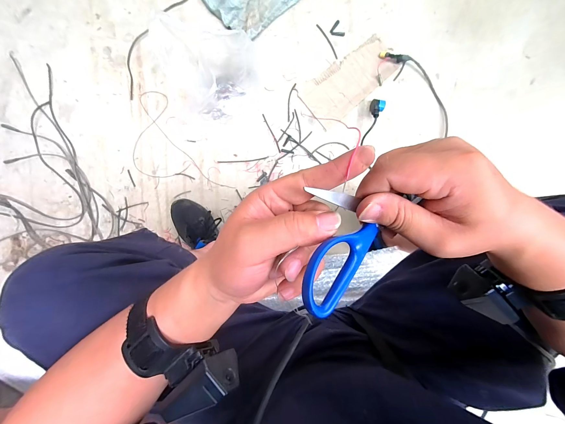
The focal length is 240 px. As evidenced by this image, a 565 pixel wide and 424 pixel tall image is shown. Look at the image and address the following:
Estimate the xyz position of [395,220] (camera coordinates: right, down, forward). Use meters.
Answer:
(0.072, 0.005, 0.151)

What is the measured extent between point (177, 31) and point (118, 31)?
0.282 meters

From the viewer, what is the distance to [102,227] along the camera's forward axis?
69.9 cm

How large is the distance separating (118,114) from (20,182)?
341 mm

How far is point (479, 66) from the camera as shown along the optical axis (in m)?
0.769

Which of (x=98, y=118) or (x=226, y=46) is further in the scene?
(x=98, y=118)

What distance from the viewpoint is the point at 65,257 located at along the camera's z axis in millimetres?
239

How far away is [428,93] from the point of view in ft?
2.437

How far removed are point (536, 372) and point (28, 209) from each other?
111.7cm

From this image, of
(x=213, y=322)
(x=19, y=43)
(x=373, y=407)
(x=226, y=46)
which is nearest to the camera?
(x=213, y=322)

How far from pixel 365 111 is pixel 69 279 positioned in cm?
76.8

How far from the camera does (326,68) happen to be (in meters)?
0.707

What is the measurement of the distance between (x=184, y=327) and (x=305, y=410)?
0.157 m

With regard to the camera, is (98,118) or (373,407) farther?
(98,118)

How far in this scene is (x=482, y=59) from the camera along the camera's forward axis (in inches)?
30.13

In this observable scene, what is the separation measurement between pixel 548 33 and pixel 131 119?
4.322 feet

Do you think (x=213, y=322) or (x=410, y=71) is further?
(x=410, y=71)

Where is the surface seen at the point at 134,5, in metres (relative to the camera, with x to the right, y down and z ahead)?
(-0.416, -0.580, 0.668)

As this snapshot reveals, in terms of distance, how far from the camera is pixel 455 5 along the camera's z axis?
0.739 m

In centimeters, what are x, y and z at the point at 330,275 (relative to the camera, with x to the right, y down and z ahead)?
(10.4, 13.7, 51.6)

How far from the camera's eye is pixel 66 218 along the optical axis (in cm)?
69.2

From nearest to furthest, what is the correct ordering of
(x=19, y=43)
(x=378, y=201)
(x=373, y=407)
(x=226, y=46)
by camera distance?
(x=378, y=201)
(x=373, y=407)
(x=226, y=46)
(x=19, y=43)

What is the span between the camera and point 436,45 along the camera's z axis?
75.1 cm
